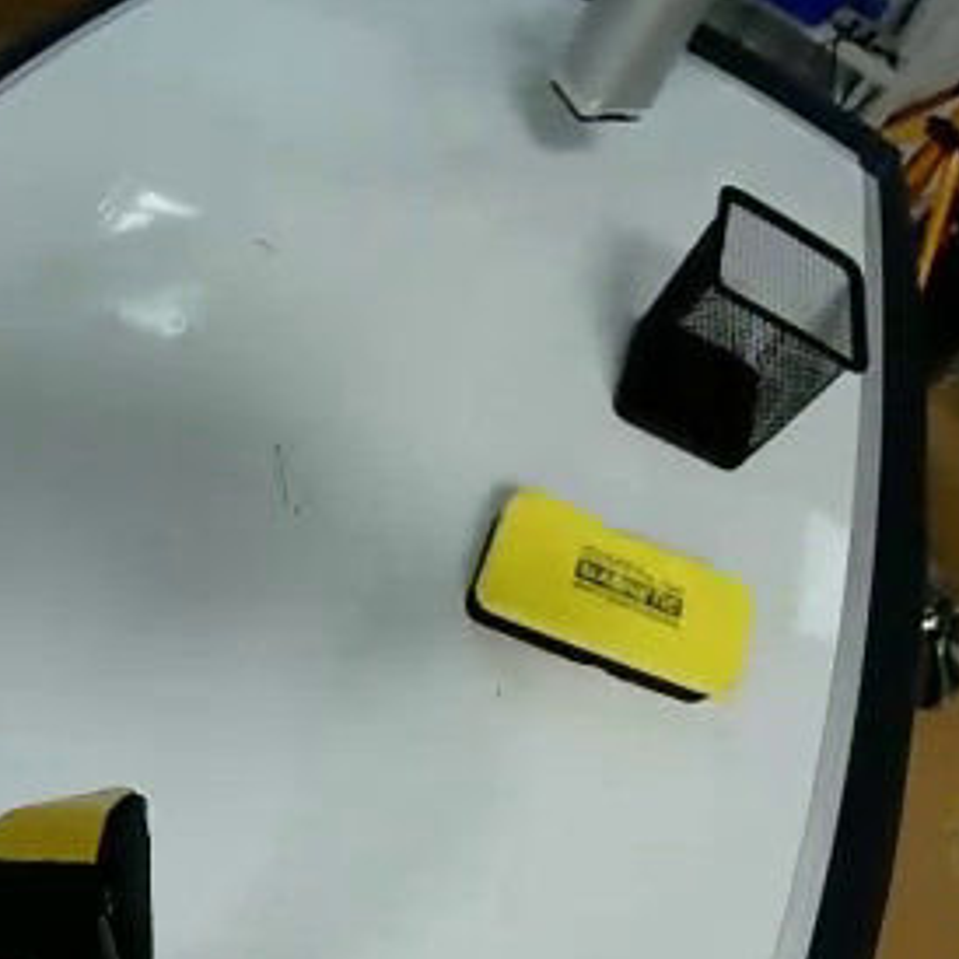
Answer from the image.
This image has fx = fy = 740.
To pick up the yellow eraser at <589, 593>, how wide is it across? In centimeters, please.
About 5.3 cm.
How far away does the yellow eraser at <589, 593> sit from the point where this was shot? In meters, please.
About 0.272 m.
